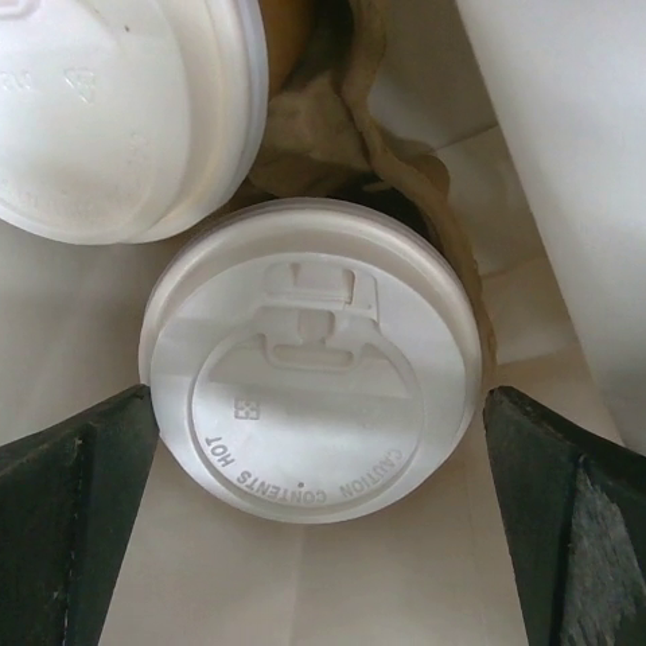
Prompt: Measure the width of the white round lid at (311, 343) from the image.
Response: 0.080 m.

